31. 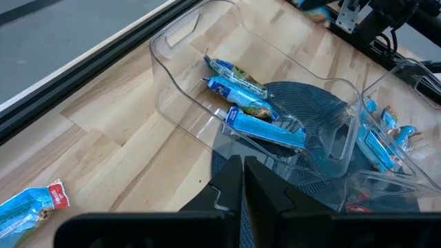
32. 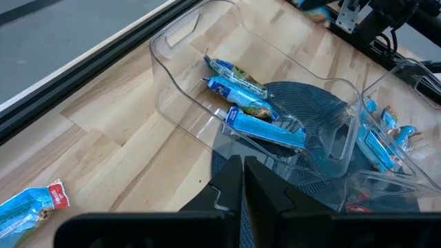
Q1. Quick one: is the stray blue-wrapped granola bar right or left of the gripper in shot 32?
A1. Left.

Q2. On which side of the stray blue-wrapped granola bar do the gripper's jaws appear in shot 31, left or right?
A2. Right.

